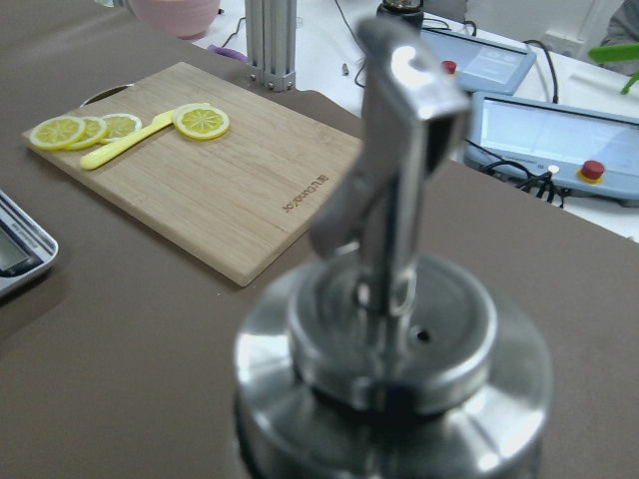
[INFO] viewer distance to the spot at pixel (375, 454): 98 mm.
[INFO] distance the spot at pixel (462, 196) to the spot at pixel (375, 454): 439 mm.
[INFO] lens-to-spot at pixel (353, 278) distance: 126 mm.
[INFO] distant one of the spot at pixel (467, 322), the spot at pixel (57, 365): The spot at pixel (57, 365).
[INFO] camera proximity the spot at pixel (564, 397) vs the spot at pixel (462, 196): The spot at pixel (564, 397).
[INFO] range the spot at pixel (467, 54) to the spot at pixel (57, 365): 897 mm.
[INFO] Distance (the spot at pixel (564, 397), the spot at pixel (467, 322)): 293 mm.
